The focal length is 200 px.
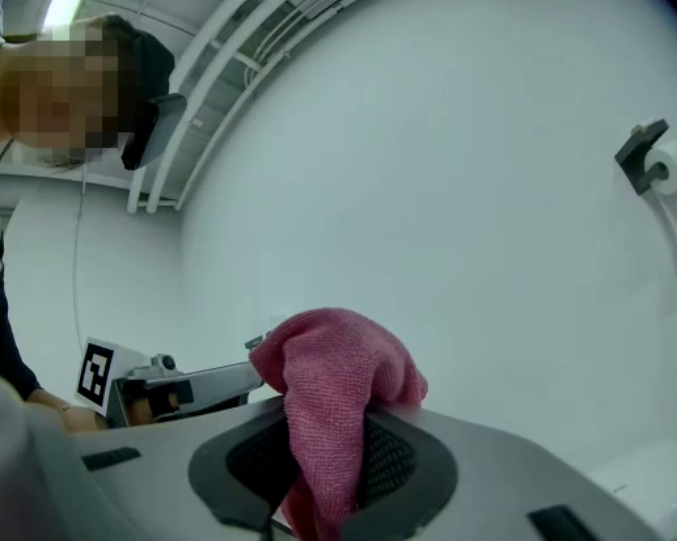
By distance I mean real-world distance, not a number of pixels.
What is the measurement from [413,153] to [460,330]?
42.4 cm

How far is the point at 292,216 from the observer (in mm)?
661

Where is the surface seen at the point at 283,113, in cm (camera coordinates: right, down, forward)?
(-24.7, -75.6, 80.8)

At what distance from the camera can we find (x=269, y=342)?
0.317 feet

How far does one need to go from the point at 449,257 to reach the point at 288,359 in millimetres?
397

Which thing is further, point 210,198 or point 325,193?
point 210,198

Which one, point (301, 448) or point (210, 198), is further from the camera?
point (210, 198)

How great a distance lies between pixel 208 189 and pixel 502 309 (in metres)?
1.618

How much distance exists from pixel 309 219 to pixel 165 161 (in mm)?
1384

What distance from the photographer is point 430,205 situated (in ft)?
1.377

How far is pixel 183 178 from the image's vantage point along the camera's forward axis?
1.525 m

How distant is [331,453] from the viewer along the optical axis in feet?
0.194

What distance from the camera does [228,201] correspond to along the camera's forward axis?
969 mm

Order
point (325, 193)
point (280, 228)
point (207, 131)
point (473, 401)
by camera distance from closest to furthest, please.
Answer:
point (473, 401) < point (325, 193) < point (280, 228) < point (207, 131)

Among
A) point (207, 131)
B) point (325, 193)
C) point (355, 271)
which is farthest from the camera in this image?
point (207, 131)

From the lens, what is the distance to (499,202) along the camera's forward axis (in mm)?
338

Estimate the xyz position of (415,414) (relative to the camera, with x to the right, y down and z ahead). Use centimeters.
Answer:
(3.2, 5.7, 6.5)

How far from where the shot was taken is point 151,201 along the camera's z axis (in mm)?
1235

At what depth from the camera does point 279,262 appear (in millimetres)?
669

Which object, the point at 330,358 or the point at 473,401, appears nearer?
the point at 330,358

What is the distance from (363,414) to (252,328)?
764mm

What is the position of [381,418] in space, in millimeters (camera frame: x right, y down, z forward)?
(18, 58, 65)

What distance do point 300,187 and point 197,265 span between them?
0.977m
